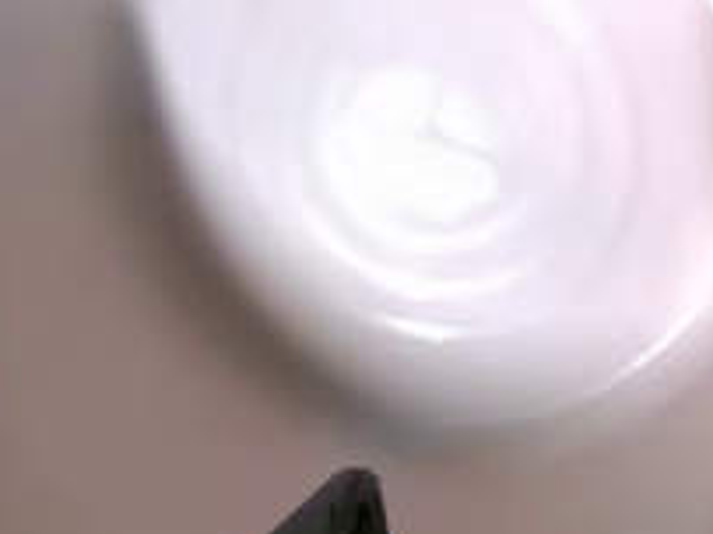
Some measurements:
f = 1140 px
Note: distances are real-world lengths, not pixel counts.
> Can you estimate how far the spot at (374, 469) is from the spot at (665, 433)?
approx. 42 millimetres
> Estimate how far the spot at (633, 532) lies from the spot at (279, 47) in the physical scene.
approx. 84 millimetres
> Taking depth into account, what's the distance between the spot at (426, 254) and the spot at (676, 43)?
approx. 46 millimetres
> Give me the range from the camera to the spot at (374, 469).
approx. 171 millimetres
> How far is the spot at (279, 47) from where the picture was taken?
approx. 158 millimetres
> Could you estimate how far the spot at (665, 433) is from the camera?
approx. 159 millimetres
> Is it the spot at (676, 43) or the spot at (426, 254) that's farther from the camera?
the spot at (426, 254)
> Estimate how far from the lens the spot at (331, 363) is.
approx. 172 millimetres
